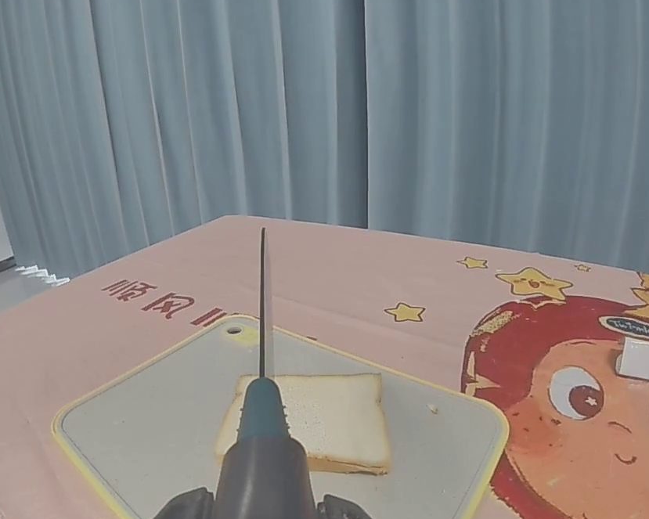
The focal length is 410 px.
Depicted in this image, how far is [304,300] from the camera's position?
0.414 meters

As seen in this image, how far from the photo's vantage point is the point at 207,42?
1.275m

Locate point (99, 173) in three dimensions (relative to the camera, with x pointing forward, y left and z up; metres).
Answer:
(1.777, 1.076, 0.436)

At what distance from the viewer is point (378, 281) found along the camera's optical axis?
0.452 m

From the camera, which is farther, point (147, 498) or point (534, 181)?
point (534, 181)

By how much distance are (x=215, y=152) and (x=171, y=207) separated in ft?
1.161

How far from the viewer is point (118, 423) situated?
0.783 feet

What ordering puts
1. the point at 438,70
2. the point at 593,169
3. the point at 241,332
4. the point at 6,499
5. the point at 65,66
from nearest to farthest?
the point at 6,499 < the point at 241,332 < the point at 593,169 < the point at 438,70 < the point at 65,66

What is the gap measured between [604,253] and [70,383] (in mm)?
1080

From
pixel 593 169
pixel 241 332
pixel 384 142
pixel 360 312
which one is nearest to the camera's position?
pixel 241 332

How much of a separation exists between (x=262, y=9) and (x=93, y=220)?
1435 millimetres

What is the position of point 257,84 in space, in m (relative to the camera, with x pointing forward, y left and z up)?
(1.227, 0.202, 0.554)

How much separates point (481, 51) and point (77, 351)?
1021 millimetres

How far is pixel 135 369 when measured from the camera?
297mm

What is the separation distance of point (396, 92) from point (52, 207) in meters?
2.161

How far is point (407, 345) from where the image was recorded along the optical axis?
12.99 inches

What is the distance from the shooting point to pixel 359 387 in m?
0.259

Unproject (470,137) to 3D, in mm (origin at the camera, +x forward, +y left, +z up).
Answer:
(975, -363, 301)

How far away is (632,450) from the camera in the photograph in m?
0.208

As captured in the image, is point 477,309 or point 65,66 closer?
point 477,309

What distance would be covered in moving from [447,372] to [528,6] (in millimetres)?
927

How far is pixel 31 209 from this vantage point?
2305 mm

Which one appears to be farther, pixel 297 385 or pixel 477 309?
pixel 477 309
